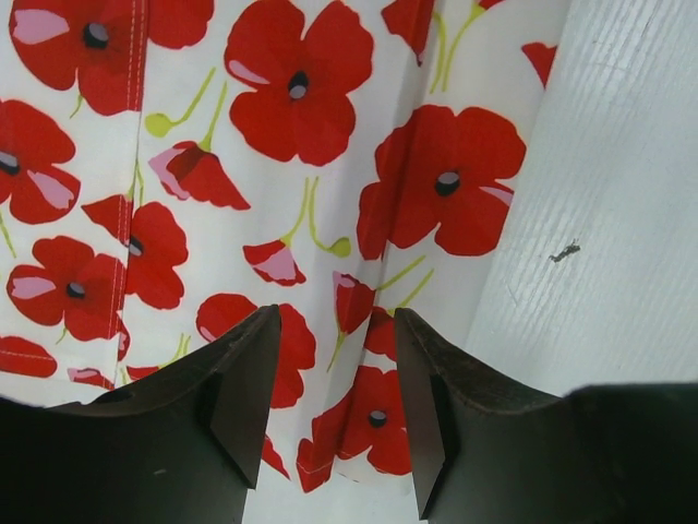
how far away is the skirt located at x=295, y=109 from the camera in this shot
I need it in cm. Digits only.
16.8
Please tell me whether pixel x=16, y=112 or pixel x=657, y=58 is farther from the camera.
pixel x=16, y=112
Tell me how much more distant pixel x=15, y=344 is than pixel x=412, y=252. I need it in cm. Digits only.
3.7
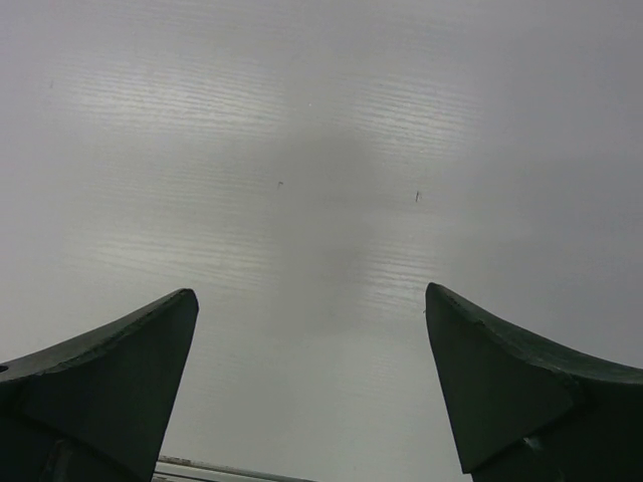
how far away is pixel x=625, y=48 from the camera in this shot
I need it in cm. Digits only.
22.5
